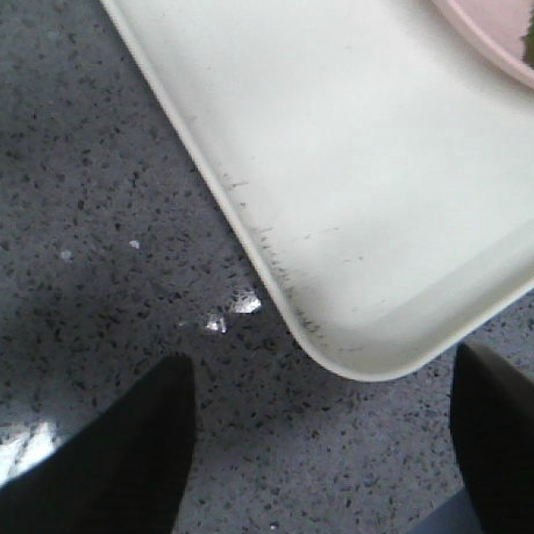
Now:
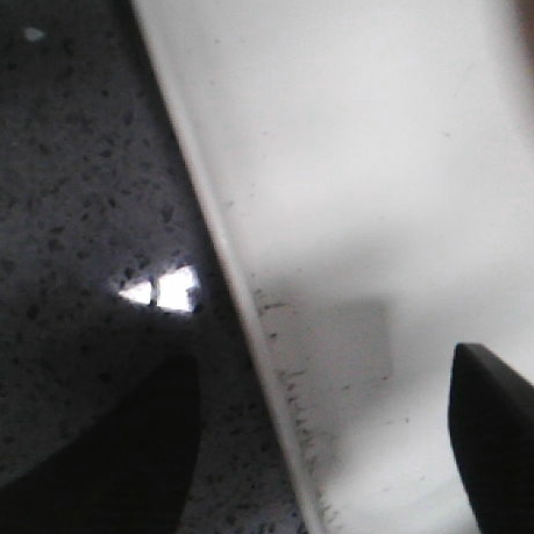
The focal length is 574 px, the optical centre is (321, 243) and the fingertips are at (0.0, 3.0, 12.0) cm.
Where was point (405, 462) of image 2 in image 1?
[367, 289]
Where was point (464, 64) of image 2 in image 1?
out of view
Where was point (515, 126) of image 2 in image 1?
[403, 31]
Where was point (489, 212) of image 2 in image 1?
[397, 98]
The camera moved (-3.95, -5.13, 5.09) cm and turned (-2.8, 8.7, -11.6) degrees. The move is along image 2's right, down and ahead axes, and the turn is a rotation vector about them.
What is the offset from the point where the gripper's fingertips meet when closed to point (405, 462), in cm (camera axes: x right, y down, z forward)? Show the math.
Match in image 1: (367, 289)
Lens distortion: small
Without the rotation = (367, 289) rotated by (2.8, -8.7, 11.6) degrees = (273, 260)
Parallax in y = 260 − 462 = -202 px
Pixels from centre = 260 − 243 = 17 px
Depth = (focal length × move down − pixels from centre × move ahead) ÷ parallax = (574 × (-5.13) − 17 × 5.09) ÷ (-202) = (-2944.62 − 86.53) ÷ (-202) = -3031.15 ÷ (-202) = 15.0 cm
Right of the camera = (x − centre x) × depth ÷ focal length = (405 − 321) × 15.0 ÷ 574 = 2.2 cm
Down from the camera = (y − centre y) × depth ÷ focal length = (462 − 243) × 15.0 ÷ 574 = 5.7 cm
From the fingertips = (right, down, depth) − fingertips = (2.2, 5.7, 15.0) − (0.0, 3.0, 12.0) = (2.2, 2.7, 3.0) cm
Would the fingertips close on that exact spot? no
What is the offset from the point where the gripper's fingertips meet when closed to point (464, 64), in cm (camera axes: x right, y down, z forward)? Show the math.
Match in image 1: out of view, so can't triangulate
Depth by eye ≈ 15.3 cm
Right of the camera = (x − centre x) × depth ÷ focal length = (464 − 321) × 15.3 ÷ 574 = 3.8 cm
Down from the camera = (y − centre y) × depth ÷ focal length = (64 − 243) × 15.3 ÷ 574 = -4.8 cm
From the fingertips = (right, down, depth) − fingertips = (3.8, -4.8, 15.3) − (0.0, 3.0, 12.0) = (3.8, -7.8, 3.3) cm
Would the fingertips close on that exact spot? no
